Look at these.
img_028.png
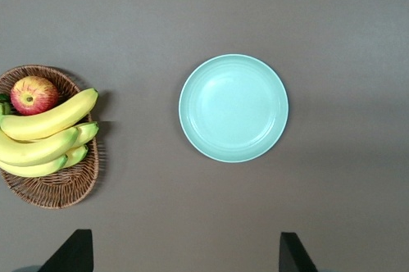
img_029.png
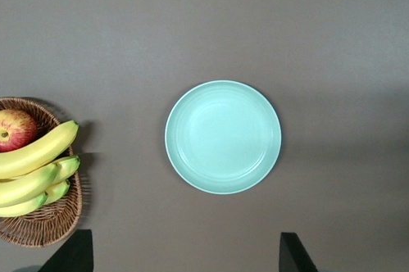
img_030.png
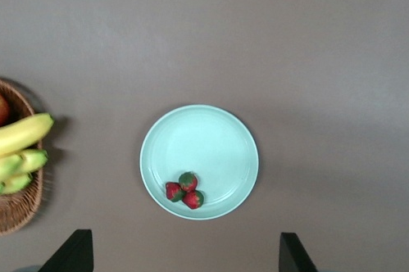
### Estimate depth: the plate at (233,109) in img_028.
0.598 m

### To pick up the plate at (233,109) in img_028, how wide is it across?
0.199 m

